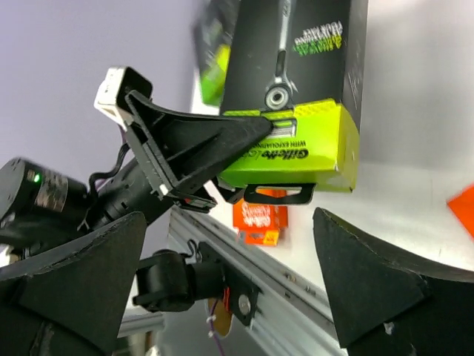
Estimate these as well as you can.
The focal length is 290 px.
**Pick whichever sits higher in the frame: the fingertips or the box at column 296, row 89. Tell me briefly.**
In the frame, the box at column 296, row 89 appears higher than the fingertips.

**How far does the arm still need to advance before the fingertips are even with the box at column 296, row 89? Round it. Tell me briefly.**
Close to 10 cm.

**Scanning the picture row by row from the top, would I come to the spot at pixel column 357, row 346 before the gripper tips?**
No.

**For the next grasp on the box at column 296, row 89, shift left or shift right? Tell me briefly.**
Right, no doubt.

